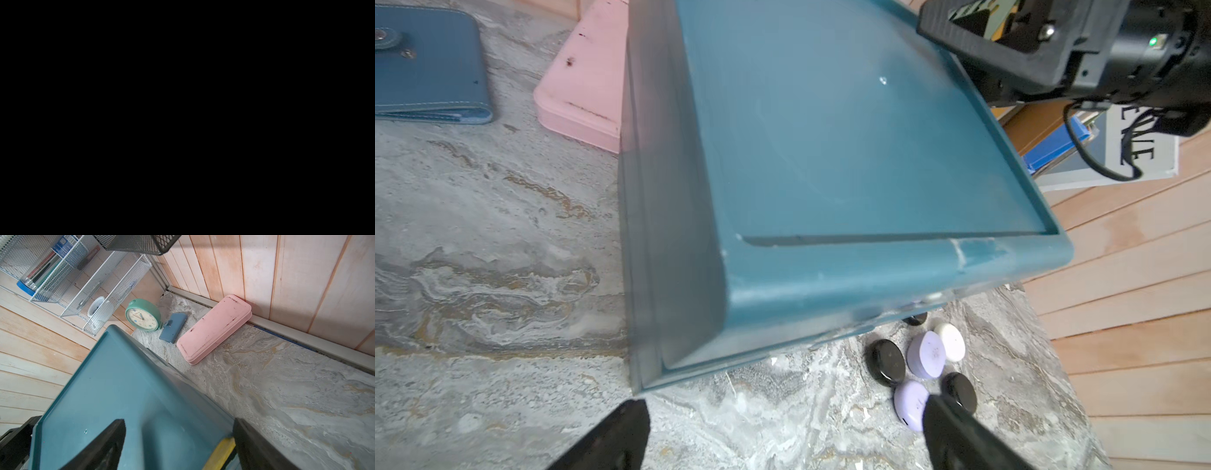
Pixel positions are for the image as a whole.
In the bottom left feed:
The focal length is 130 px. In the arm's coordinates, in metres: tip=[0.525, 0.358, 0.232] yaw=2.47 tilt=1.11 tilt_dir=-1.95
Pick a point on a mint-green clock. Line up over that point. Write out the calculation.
Mint-green clock: at (142, 317)
Spot straight below the gripper: (180, 425)
Gap right in the picture ≈ -0.238 m
Gap up in the picture ≈ 0.341 m
Picture right, in the arm's axes = (cos(yaw), sin(yaw)) = (cos(2.47), sin(2.47)) = (-0.783, 0.622)
Picture up, in the arm's axes = (-sin(yaw), cos(yaw)) = (-0.622, -0.783)
Move = gap right × picture right + gap up × picture up = -0.238 × (-0.783, 0.622) + 0.341 × (-0.622, -0.783) = (-0.026, -0.415) m
Goal = tip + move = (0.525, 0.358) + (-0.026, -0.415) = (0.499, -0.057) m
Length of the move = √((-0.026)² + (-0.415)²) = 0.416 m
Lined up before the move (within 0.02 m)? 0.416 ≥ 0.02, so no
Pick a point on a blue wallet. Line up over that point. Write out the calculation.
Blue wallet: at (173, 327)
Spot straight below the gripper: (180, 425)
Gap right in the picture ≈ -0.145 m
Gap up in the picture ≈ 0.306 m
Picture right, in the arm's axes = (cos(yaw), sin(yaw)) = (cos(2.47), sin(2.47)) = (-0.783, 0.622)
Picture up, in the arm's axes = (-sin(yaw), cos(yaw)) = (-0.622, -0.783)
Move = gap right × picture right + gap up × picture up = -0.145 × (-0.783, 0.622) + 0.306 × (-0.622, -0.783) = (-0.077, -0.330) m
Goal = tip + move = (0.525, 0.358) + (-0.077, -0.330) = (0.448, 0.028) m
Length of the move = √((-0.077)² + (-0.330)²) = 0.339 m
Lined up before the move (within 0.02 m)? 0.339 ≥ 0.02, so no
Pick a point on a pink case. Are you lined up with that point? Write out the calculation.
Pink case: at (215, 326)
Spot straight below the gripper: (180, 425)
Gap right in the picture ≈ 0.002 m
Gap up in the picture ≈ 0.233 m
Picture right, in the arm's axes = (cos(yaw), sin(yaw)) = (cos(2.47), sin(2.47)) = (-0.783, 0.622)
Picture up, in the arm's axes = (-sin(yaw), cos(yaw)) = (-0.622, -0.783)
Move = gap right × picture right + gap up × picture up = 0.002 × (-0.783, 0.622) + 0.233 × (-0.622, -0.783) = (-0.146, -0.181) m
Goal = tip + move = (0.525, 0.358) + (-0.146, -0.181) = (0.379, 0.177) m
Length of the move = √((-0.146)² + (-0.181)²) = 0.233 m
Lined up (within 0.02 m)? 0.233 ≥ 0.02, so no
